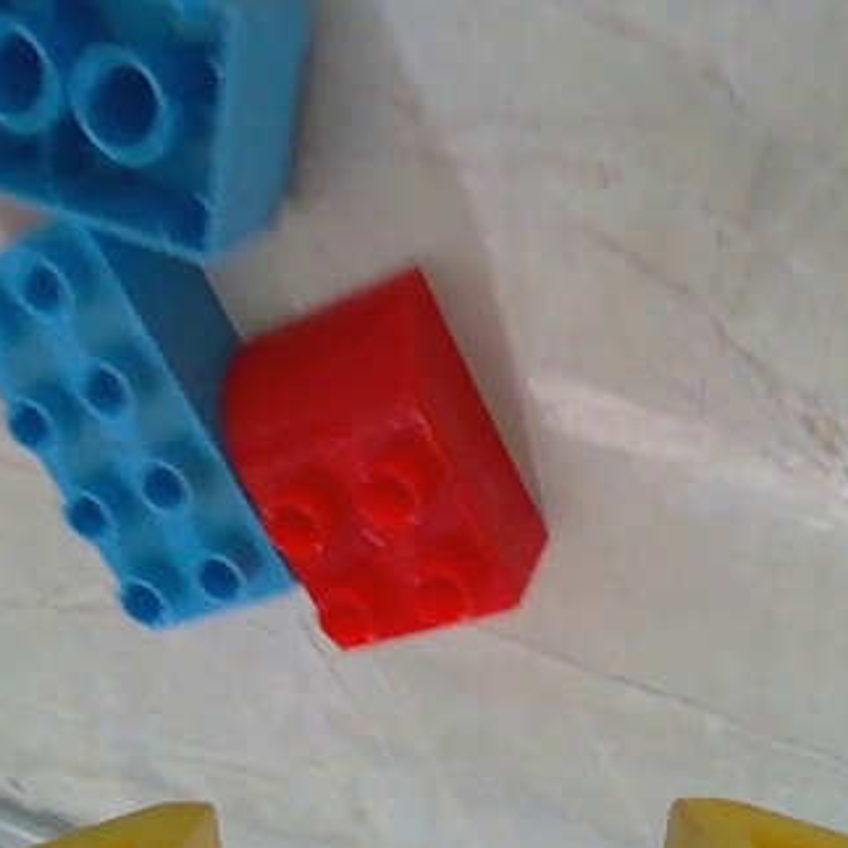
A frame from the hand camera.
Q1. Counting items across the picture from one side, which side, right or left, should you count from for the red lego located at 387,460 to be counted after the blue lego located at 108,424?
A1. left

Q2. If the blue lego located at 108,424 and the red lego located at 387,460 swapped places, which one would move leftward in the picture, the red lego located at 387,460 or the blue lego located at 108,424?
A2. the red lego

